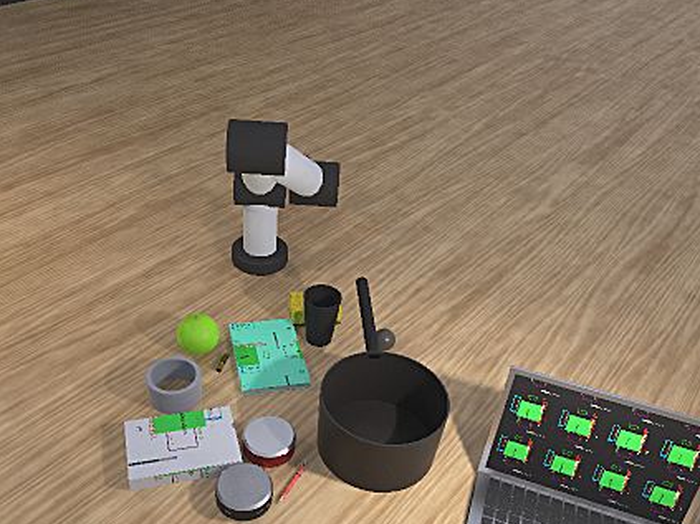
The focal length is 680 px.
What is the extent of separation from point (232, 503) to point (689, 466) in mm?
652

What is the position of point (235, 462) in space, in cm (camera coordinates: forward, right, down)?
(100.4, -17.6, 31.0)

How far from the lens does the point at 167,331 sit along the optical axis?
4.158 feet

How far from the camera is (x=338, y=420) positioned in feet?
3.685

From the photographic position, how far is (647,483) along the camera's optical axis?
995 mm

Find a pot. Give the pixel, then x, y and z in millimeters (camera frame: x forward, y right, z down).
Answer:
(379, 414), at (1146, 49, 264)

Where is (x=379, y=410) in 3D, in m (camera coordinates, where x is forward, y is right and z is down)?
(1.152, 0.049, 0.260)

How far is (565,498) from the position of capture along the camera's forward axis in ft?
3.391

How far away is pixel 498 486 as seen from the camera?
1.036m

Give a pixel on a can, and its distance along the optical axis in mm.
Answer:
(268, 442), 1030 mm

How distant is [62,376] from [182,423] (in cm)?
26.1

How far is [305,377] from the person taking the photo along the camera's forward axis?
1.188m

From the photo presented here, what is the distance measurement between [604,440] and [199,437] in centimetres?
61.1

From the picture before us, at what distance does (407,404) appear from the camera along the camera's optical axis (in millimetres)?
1151

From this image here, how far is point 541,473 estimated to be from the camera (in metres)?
1.033

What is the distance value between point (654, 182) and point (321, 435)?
4.529ft
